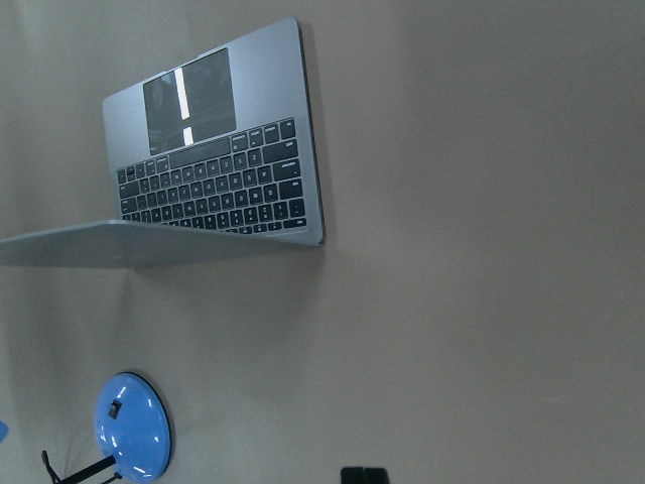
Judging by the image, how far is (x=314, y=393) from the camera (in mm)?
447

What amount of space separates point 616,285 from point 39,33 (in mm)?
777

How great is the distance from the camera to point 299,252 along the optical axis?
1.464ft

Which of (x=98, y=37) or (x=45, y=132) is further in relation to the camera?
(x=45, y=132)

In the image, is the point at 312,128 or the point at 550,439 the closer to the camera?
the point at 550,439

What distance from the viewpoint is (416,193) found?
380 mm

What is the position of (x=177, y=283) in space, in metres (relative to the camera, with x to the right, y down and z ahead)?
(-0.170, 0.050, 0.542)

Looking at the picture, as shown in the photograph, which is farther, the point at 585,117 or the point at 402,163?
the point at 402,163

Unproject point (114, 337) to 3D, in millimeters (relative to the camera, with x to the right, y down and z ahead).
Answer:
(-276, 128, 615)

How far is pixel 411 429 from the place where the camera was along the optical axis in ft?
1.298

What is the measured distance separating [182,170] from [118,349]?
0.879 ft

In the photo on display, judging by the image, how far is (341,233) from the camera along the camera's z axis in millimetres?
420

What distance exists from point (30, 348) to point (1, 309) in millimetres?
108

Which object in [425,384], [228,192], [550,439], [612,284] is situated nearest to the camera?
[612,284]

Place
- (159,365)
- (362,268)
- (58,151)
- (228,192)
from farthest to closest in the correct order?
(58,151), (159,365), (228,192), (362,268)

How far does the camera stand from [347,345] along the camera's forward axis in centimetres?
42.4

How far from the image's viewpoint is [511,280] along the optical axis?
1.133 feet

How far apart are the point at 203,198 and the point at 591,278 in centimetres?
36.7

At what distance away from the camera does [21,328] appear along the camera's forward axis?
0.750 metres

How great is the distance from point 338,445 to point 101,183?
44.1 cm

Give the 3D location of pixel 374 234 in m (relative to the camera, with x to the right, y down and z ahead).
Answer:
(0.044, -0.005, 0.403)

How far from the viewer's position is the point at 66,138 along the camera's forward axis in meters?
0.648

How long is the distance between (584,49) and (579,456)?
0.921 ft
